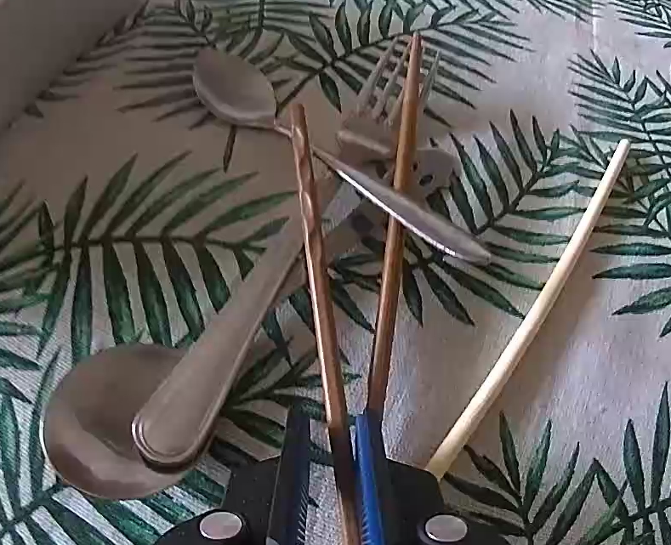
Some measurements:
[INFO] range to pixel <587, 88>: 22.2 centimetres
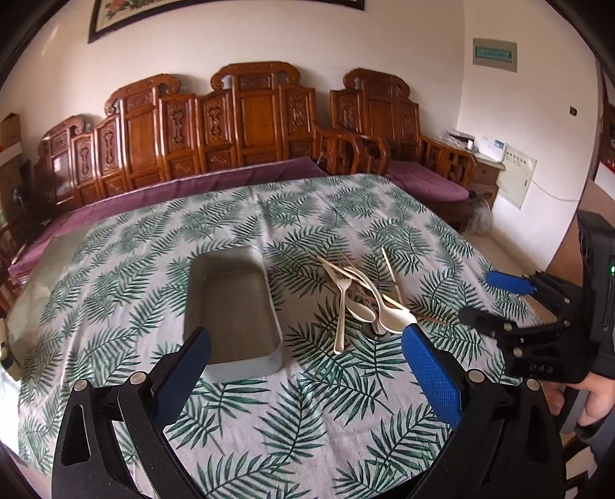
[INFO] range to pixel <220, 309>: 35.2 centimetres
